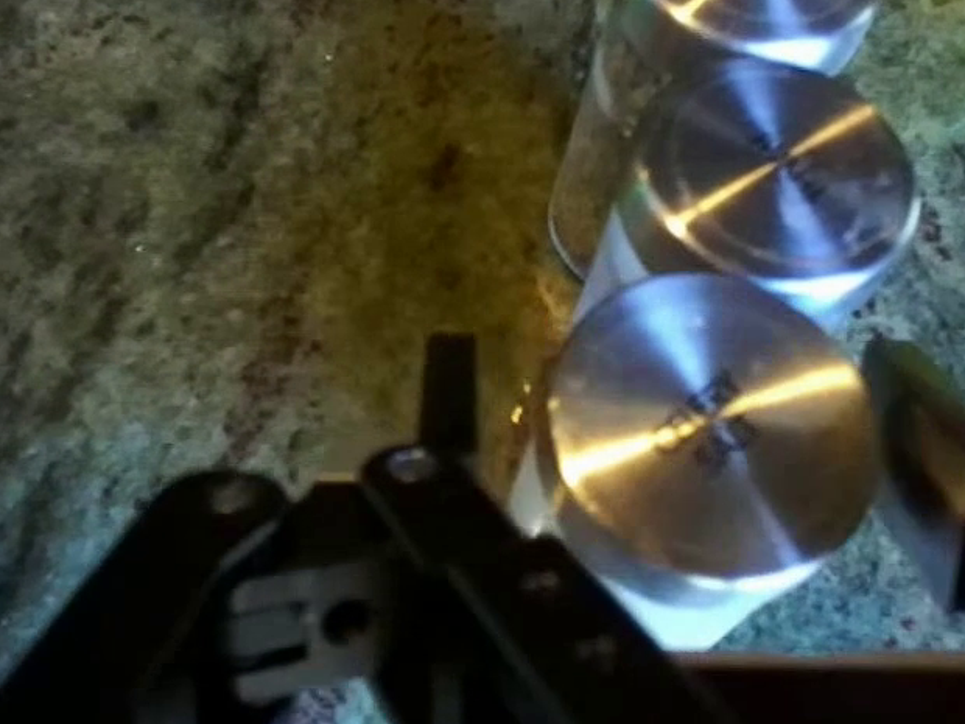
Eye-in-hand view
For the metal lid located at (707, 435), the width is 43 millimetres.
From where the picture was taken, the metal lid located at (707, 435) is about 144 millimetres away.
